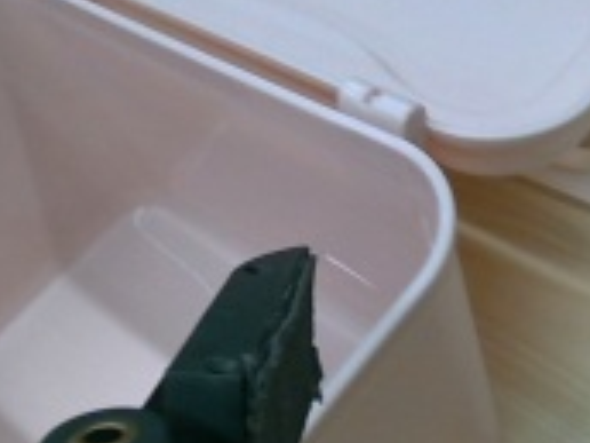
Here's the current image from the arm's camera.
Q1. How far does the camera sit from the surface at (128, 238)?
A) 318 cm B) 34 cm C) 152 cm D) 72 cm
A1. B

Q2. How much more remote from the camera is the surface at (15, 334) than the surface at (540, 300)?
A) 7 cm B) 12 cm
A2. A

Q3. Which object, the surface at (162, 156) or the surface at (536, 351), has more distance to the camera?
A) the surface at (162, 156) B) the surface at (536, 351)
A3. A

